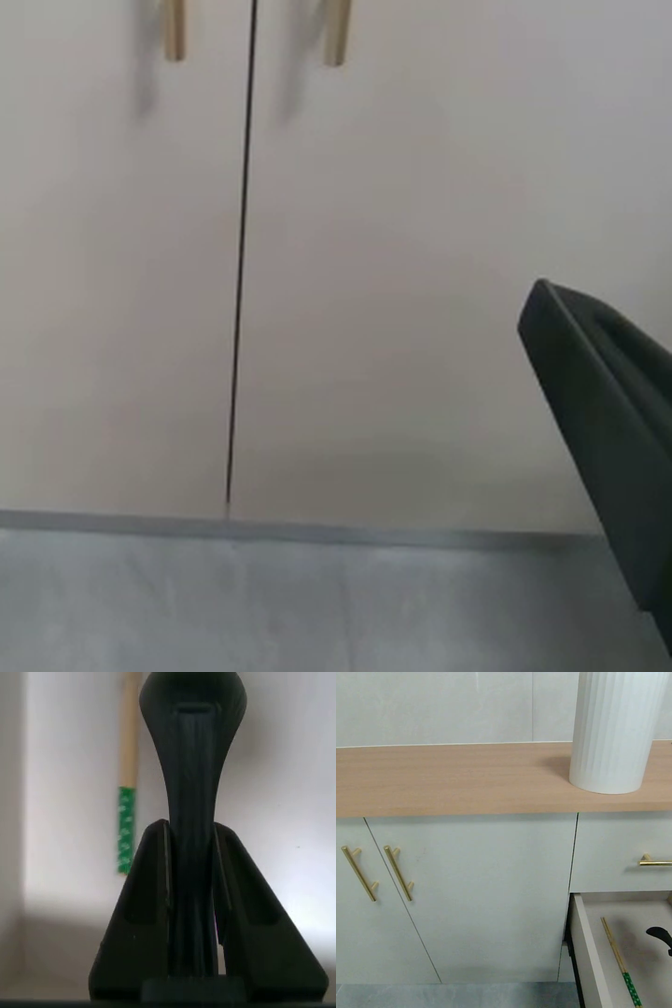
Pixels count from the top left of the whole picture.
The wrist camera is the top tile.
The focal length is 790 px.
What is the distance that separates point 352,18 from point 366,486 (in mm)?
444

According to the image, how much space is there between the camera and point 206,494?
2.384 feet

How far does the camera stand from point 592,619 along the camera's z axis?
0.882 meters

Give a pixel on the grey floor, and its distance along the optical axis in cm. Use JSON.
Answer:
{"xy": [134, 653], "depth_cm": 77.1}

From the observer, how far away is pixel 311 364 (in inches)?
24.05

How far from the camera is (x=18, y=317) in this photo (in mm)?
539

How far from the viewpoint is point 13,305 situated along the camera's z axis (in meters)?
0.531

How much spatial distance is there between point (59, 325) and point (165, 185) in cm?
14.8

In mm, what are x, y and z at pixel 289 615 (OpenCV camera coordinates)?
(-50, 295, 828)

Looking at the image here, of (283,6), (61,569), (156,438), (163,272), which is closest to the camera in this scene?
(283,6)

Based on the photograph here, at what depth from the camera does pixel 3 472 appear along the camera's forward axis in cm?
66.9

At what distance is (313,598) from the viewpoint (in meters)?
0.845

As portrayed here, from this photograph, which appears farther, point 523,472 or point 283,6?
point 523,472

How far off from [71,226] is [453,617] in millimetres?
598

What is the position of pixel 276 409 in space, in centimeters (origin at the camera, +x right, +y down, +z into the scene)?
(-5.0, 6.0, 64.6)

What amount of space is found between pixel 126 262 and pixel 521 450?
15.29 inches

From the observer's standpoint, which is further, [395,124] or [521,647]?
[521,647]

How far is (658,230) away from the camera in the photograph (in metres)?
0.552
